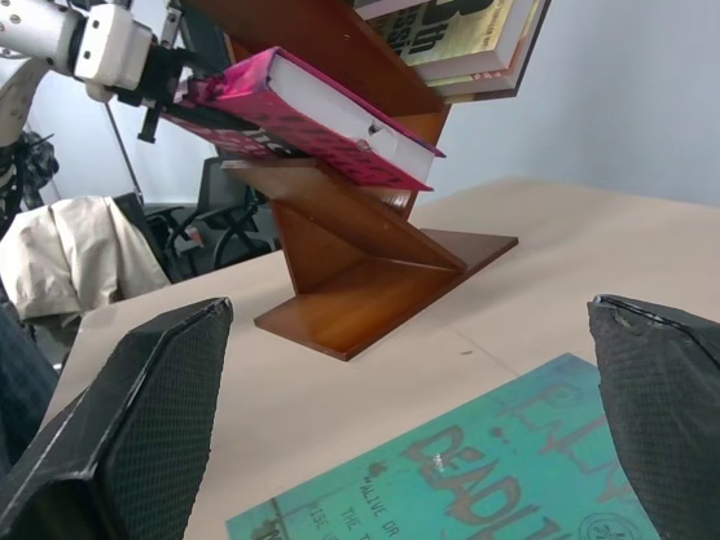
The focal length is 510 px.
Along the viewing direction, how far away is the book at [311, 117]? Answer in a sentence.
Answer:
The camera depth at the book at [311, 117] is 34.6 cm.
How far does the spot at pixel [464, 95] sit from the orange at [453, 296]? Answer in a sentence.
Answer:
This image doesn't seem to have an orange in it.
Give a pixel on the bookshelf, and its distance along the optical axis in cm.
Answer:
[345, 272], 64.8 cm
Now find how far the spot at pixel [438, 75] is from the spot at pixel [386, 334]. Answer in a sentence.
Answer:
Between the spot at pixel [386, 334] and the spot at pixel [438, 75], the distance is 25.8 cm.
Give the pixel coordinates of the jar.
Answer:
I can't spot any jar.
